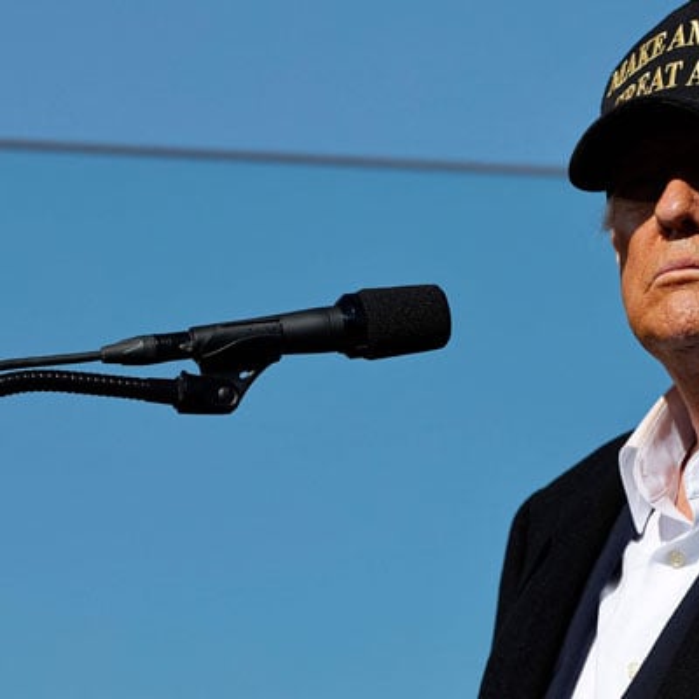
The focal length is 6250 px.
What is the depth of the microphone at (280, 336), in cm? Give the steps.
Edge pixels: (99, 353), (452, 316)
True size across the view ≈ 22.5 cm
Apparent size = √((452 - 99)² + (353 - 316)²) = 355 px
Depth = focal length · true size / apparent size = 6250 · 22.5 / 355 = 396.1 cm
